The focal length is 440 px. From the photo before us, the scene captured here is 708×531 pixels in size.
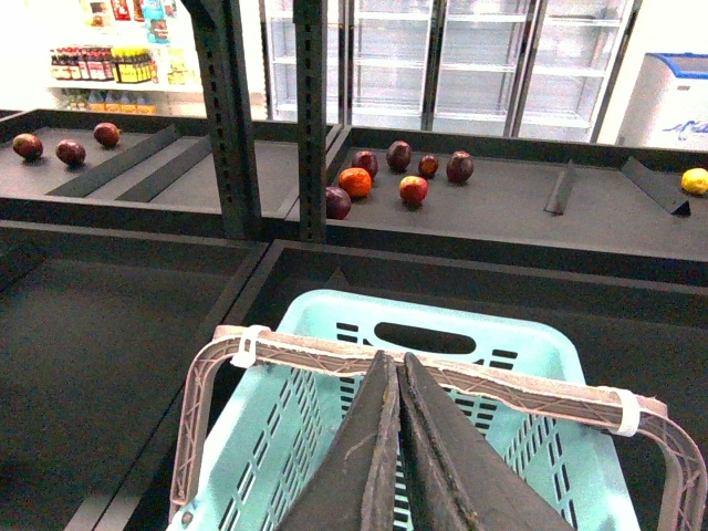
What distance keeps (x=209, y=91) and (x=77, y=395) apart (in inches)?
19.47

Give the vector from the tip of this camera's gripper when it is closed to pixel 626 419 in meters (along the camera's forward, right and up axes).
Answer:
(0.117, 0.126, -0.056)

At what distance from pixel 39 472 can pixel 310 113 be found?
1.955ft

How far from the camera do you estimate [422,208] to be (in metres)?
1.168

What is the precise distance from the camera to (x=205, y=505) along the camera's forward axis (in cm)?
28.6

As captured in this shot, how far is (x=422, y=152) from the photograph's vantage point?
1575 millimetres

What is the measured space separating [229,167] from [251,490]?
568mm

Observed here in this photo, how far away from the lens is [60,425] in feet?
1.844

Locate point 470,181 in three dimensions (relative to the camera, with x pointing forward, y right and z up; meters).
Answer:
(1.347, 0.359, 0.272)

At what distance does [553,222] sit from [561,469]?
0.872m

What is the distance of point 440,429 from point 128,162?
59.44 inches

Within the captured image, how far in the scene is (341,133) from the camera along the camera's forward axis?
1.485 metres

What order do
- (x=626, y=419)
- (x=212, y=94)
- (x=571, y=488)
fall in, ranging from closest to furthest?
(x=626, y=419) → (x=571, y=488) → (x=212, y=94)

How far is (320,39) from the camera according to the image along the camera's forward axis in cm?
63.2

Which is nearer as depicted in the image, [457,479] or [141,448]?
[457,479]

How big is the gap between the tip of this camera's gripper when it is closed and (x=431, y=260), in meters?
0.703

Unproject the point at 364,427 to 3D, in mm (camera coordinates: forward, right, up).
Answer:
(71, 2, -25)

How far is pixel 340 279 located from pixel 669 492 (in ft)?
2.032

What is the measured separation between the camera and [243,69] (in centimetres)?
72.4

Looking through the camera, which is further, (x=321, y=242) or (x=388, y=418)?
(x=321, y=242)

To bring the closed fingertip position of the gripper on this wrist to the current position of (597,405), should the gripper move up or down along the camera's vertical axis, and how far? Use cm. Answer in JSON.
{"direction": "down", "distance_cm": 5.0}

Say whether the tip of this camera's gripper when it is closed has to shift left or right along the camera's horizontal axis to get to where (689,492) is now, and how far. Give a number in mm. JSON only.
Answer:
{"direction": "right", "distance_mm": 159}

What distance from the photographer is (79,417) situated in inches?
22.60

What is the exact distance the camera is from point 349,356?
0.244 m

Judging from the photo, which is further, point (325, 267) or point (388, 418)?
point (325, 267)

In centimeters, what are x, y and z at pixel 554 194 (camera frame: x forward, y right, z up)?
(125.4, 57.5, 22.0)

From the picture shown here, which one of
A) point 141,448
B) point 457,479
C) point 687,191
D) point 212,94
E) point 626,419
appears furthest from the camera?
point 687,191
